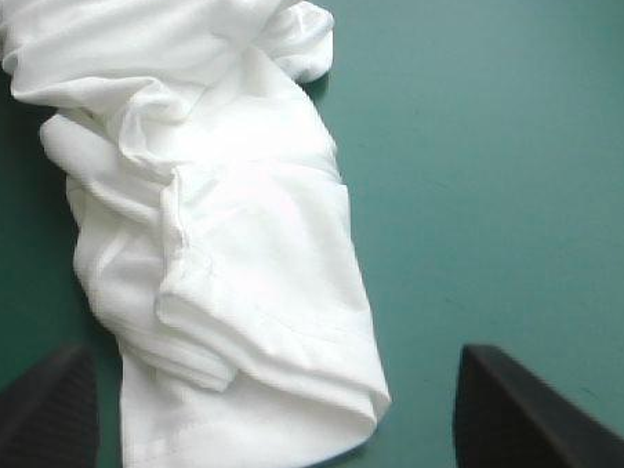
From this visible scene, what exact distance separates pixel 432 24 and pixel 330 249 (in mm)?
251

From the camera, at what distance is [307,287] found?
25.5 centimetres

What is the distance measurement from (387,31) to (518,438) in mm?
381

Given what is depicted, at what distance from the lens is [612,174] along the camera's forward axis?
0.363 m

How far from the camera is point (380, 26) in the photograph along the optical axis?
44.6 centimetres

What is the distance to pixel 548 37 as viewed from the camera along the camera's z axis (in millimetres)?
465

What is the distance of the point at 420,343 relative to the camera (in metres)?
0.267

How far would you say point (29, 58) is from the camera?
0.896ft

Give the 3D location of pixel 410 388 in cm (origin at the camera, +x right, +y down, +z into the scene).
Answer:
(3.5, 5.6, 25.1)

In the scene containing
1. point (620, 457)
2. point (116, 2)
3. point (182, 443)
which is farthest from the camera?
point (116, 2)

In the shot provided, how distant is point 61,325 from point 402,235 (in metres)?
0.149

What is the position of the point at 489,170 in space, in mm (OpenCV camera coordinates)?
(90, -32, 351)

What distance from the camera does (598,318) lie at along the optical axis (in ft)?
0.951

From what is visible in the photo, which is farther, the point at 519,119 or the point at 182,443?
the point at 519,119

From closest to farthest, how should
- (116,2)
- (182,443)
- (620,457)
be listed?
(620,457) → (182,443) → (116,2)

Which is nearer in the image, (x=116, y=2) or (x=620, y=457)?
(x=620, y=457)

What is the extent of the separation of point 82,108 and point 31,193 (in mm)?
46

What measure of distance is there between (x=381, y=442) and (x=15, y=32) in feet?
0.721

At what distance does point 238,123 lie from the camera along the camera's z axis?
12.32 inches

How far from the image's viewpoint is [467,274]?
0.297m

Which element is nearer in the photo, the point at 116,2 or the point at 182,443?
the point at 182,443

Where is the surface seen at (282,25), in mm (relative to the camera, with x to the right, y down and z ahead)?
(-15, -106, 345)

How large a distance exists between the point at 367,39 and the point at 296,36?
0.271 feet
